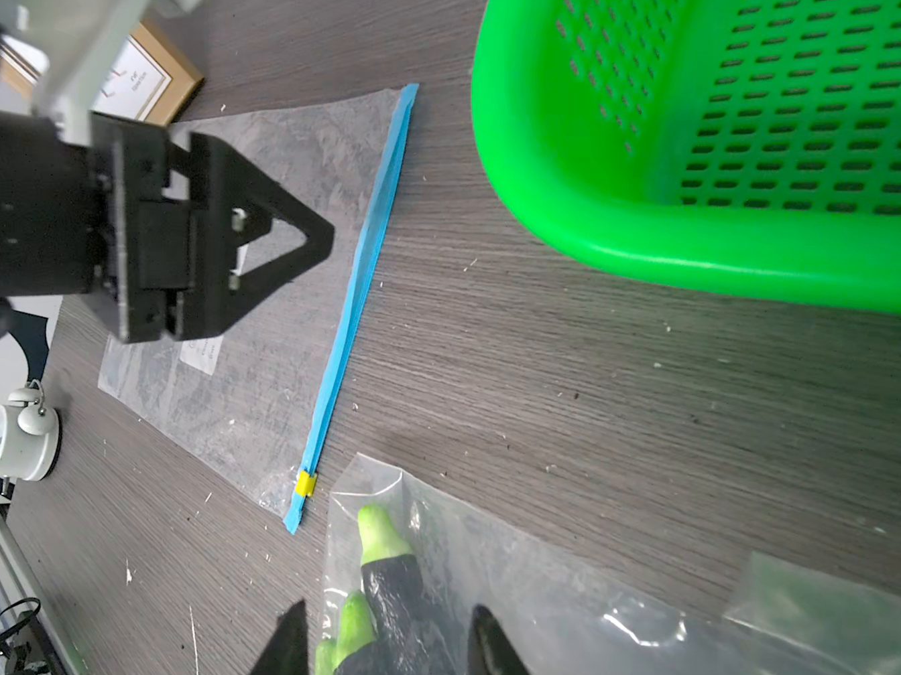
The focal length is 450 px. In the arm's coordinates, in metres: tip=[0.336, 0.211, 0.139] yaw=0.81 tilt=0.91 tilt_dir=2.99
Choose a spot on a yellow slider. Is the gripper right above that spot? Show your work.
Yellow slider: pixel (305, 483)
Where the gripper would land: (397, 626)
Error right in the image ≈ -0.149 m
Error up in the image ≈ 0.029 m
Image right, in the arm's axes = (cos(yaw), sin(yaw)) = (cos(0.81), sin(0.81)) = (0.689, 0.724)
Image up, in the arm's axes = (-sin(yaw), cos(yaw)) = (-0.724, 0.689)
Move = error right · image right + error up · image up = -0.149 · (0.689, 0.724) + 0.029 · (-0.724, 0.689) = (-0.124, -0.088) m
New position = tip + move = (0.336, 0.211) + (-0.124, -0.088) = (0.212, 0.123) m
Length of the move = √((-0.124)² + (-0.088)²) = 0.152 m
Lined up (within 0.02 m)? 0.152 ≥ 0.02, so no
